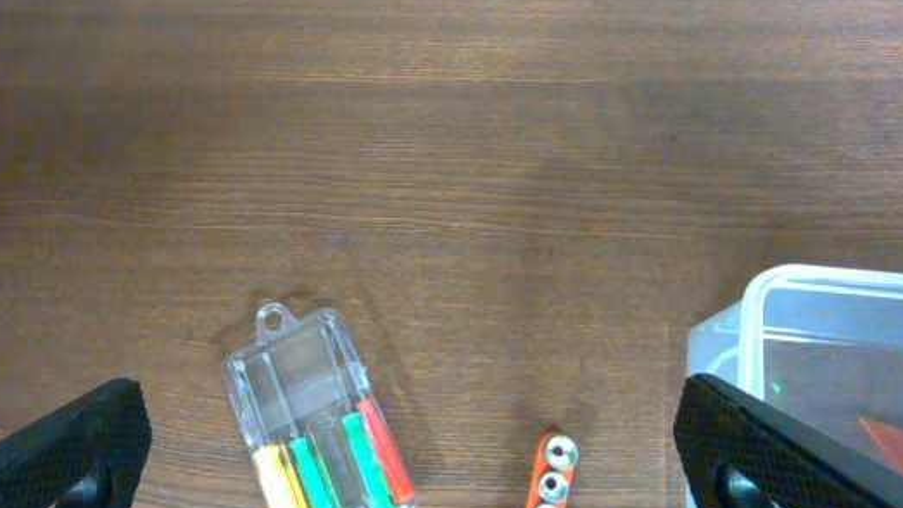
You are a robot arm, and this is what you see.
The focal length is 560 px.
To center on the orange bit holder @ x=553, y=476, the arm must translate right.
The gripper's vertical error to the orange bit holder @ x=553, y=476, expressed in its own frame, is 17.3 cm down.
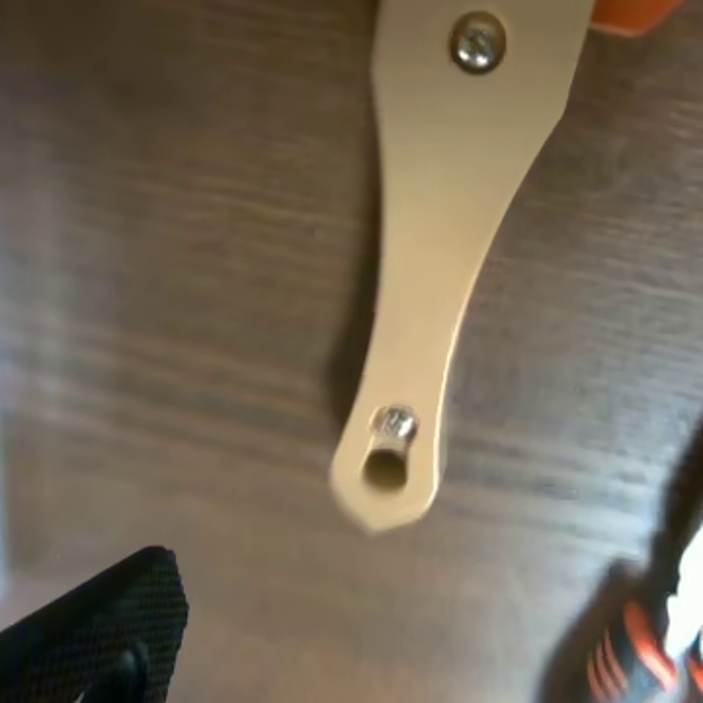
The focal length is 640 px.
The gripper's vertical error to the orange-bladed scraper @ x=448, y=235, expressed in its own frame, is 4.1 cm up.
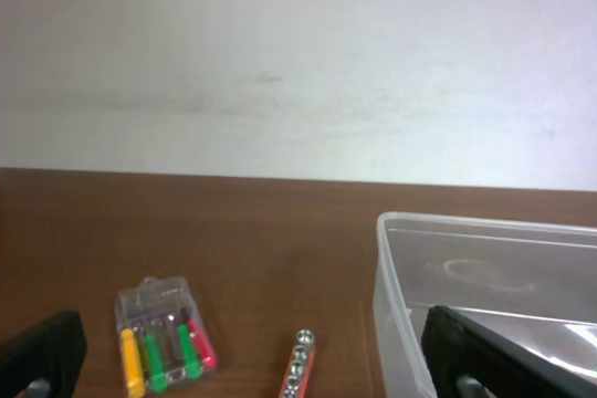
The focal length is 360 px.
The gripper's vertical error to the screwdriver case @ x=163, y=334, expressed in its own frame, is 17.8 cm down.
